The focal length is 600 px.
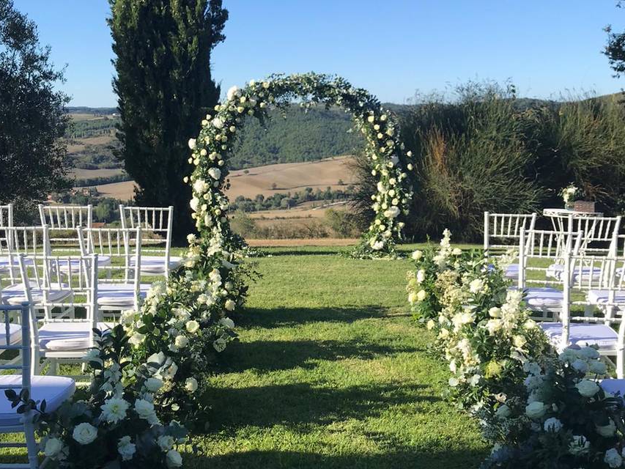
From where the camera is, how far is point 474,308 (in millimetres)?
3411

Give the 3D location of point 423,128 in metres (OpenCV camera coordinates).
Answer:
(2.39, -2.28, 12.96)

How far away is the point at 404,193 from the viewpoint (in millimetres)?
9613

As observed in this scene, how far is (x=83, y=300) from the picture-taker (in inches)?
243

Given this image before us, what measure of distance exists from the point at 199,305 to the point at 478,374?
1.79 meters

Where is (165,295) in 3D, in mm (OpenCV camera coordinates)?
(-866, 360, 3554)

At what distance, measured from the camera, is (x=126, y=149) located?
38.5 ft

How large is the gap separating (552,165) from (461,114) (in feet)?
7.24

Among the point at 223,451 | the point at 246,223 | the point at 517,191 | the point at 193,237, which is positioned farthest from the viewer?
the point at 246,223

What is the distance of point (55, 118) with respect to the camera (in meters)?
12.7

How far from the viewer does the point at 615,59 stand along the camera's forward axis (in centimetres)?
1169

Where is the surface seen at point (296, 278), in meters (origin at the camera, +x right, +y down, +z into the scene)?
(-0.20, 0.56, 7.66)

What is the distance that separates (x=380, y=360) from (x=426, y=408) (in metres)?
0.92

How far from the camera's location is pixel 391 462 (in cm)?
292

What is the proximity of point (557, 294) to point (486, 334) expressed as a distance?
1598mm

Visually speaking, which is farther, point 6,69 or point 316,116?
point 316,116

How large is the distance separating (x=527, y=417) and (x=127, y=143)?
10662 mm

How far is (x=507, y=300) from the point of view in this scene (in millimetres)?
3234

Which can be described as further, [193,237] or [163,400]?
[193,237]

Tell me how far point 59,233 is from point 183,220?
358cm

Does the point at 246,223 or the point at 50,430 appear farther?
the point at 246,223

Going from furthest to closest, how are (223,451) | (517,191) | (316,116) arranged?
(316,116) → (517,191) → (223,451)

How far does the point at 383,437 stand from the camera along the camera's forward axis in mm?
3183
